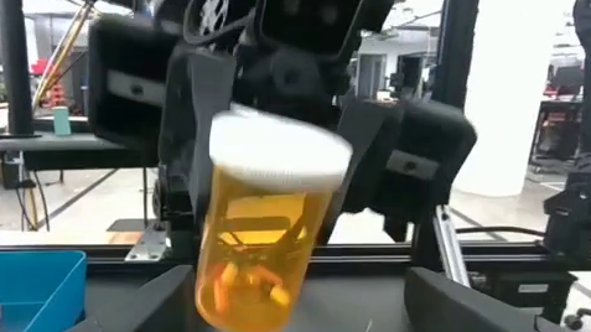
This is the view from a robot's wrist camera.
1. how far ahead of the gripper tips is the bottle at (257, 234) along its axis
16 millimeters
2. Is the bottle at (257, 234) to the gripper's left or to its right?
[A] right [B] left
B
